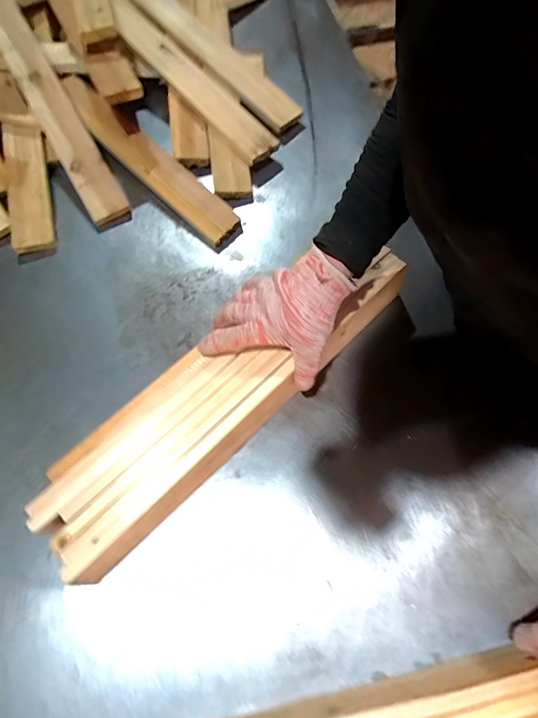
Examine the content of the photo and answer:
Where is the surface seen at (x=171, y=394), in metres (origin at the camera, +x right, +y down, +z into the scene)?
(-0.109, 0.039, 0.444)

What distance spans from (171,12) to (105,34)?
0.412 feet

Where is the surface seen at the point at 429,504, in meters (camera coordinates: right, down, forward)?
(0.176, 0.159, 0.434)

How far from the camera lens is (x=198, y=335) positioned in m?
0.550

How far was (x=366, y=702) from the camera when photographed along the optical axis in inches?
13.00

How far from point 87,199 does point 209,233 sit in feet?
0.695

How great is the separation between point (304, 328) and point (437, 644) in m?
0.329

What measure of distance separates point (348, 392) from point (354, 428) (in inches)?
1.78

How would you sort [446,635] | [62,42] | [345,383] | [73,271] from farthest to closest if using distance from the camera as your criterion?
[62,42] > [73,271] > [345,383] > [446,635]

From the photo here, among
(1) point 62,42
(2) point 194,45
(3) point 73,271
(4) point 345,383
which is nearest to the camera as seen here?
(4) point 345,383

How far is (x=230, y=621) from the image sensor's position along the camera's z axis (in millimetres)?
395

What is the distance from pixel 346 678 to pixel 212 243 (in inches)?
21.44

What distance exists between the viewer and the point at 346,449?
461 millimetres

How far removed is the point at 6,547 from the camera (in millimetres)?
435

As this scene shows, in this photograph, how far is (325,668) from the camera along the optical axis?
0.372m

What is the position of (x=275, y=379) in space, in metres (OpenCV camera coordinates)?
(0.008, 0.023, 0.438)

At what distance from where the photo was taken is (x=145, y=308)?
56.0 centimetres

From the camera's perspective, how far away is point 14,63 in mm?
631

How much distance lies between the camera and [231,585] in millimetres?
409

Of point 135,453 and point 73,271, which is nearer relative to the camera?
point 135,453

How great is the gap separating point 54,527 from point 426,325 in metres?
0.494

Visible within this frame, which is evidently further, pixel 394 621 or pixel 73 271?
pixel 73 271

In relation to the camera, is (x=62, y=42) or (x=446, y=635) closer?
(x=446, y=635)
